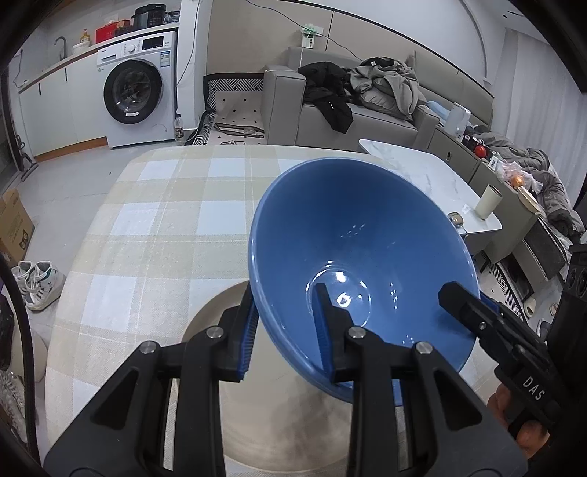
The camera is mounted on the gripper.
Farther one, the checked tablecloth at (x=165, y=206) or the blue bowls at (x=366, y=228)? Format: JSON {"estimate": "checked tablecloth"}
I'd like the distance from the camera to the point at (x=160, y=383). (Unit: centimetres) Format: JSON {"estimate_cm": 6.3}
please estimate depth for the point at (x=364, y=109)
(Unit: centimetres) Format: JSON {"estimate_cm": 175.7}
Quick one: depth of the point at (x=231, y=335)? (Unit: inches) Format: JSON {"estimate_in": 3.4}
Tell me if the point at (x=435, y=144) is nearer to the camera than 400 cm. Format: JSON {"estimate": true}
